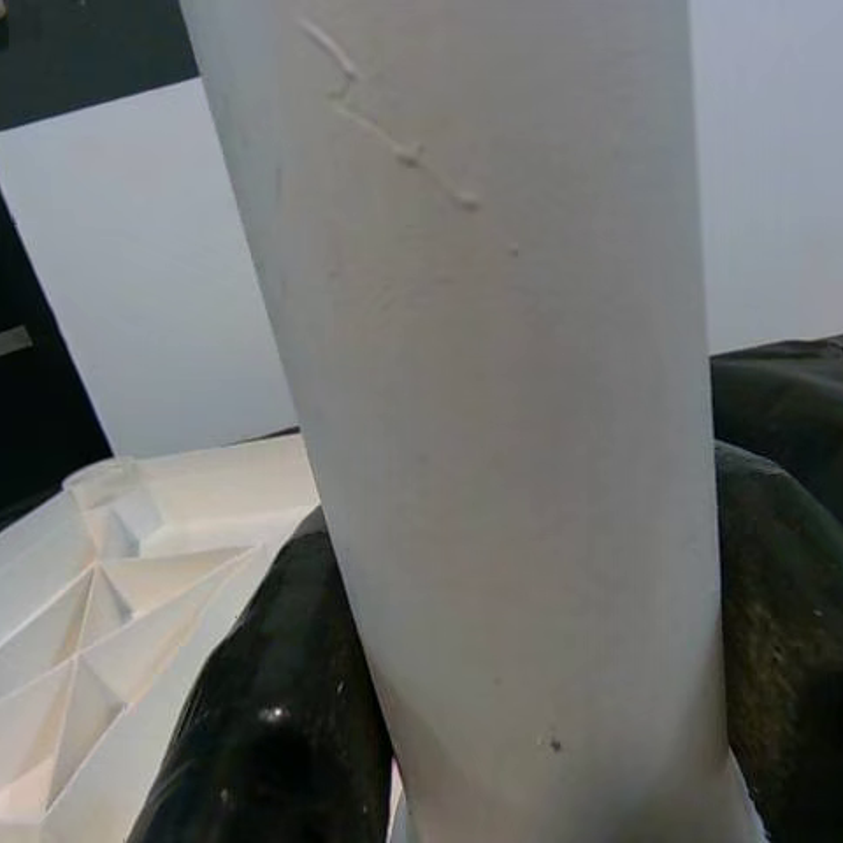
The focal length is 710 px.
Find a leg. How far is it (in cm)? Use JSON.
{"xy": [496, 403], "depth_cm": 5.5}
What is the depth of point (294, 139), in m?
0.054
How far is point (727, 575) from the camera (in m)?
0.065
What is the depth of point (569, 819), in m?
0.064
